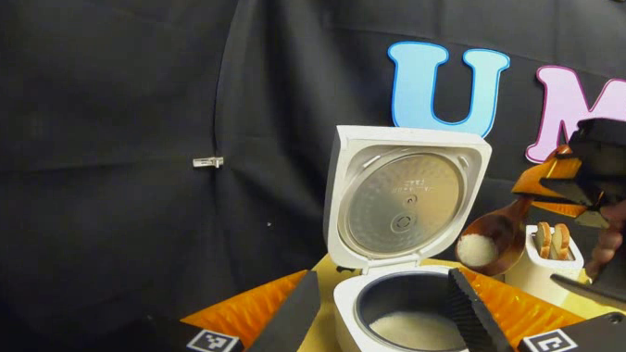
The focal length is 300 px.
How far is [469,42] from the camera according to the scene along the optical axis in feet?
2.06

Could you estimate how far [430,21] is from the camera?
25.76 inches

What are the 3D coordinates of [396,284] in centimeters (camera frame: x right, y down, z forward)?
(12.4, 20.2, 43.4)

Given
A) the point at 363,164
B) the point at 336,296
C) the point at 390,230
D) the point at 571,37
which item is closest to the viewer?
the point at 363,164

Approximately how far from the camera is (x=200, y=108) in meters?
0.82

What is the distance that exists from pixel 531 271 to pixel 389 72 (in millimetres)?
653

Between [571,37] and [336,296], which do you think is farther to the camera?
[571,37]

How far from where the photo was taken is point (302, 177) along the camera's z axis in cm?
88.6

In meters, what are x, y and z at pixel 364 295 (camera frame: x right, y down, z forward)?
(0.063, 0.194, 0.387)

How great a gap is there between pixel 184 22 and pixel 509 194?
1055mm

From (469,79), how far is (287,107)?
0.52 metres

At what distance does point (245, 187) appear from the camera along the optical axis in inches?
36.59

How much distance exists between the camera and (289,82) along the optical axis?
2.692 ft

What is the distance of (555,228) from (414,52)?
62.0 centimetres

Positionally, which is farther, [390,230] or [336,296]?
[390,230]

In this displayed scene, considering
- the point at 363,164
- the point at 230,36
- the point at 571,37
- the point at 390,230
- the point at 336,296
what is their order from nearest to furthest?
the point at 363,164 < the point at 336,296 < the point at 390,230 < the point at 571,37 < the point at 230,36

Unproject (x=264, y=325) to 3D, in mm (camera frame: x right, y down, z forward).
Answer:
(-21, 64, 99)

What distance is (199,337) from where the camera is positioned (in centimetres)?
8.0

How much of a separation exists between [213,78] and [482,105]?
2.554 ft

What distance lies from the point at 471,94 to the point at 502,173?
26.0 centimetres

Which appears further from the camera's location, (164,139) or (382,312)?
(164,139)

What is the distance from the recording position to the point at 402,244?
1.497 feet

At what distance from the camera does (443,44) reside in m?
0.66
